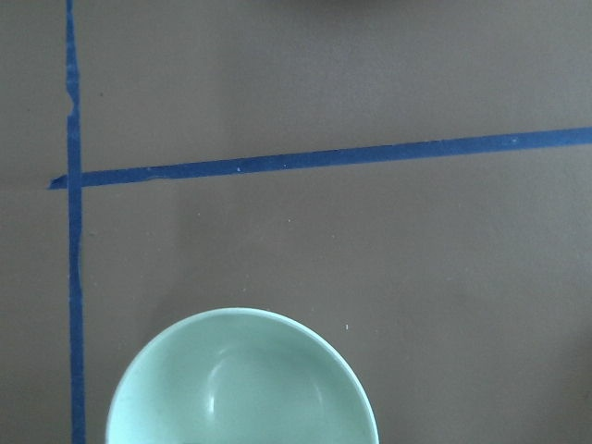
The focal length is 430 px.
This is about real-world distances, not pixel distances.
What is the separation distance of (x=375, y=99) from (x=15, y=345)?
0.286 m

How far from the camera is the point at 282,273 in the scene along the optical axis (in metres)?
0.267

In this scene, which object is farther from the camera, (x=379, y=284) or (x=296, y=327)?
(x=379, y=284)

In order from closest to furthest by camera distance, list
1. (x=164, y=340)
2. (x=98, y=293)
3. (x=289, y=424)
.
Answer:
(x=164, y=340)
(x=289, y=424)
(x=98, y=293)

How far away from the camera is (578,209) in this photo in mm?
250

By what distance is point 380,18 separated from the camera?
270mm

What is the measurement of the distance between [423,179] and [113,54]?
0.729 feet

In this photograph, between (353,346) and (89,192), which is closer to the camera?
(353,346)

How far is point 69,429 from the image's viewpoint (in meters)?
0.277

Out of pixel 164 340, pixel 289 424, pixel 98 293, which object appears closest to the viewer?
pixel 164 340

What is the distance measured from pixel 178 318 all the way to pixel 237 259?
54 millimetres

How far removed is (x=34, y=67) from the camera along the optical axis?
0.972 ft

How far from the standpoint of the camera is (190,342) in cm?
23.6

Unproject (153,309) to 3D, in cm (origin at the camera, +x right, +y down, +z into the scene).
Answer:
(-9.3, 5.7, 27.6)

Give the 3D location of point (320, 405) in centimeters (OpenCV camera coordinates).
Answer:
(1.4, 10.9, 25.3)

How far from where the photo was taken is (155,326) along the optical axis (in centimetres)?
27.5

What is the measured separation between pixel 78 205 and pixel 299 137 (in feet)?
0.507

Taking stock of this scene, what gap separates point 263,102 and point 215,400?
188 mm

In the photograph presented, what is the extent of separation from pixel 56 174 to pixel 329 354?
216mm

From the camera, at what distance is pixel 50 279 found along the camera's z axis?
0.285 meters

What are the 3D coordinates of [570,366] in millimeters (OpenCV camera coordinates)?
(157, 84, 245)

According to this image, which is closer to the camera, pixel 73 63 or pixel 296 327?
pixel 296 327

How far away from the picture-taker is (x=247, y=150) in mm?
275
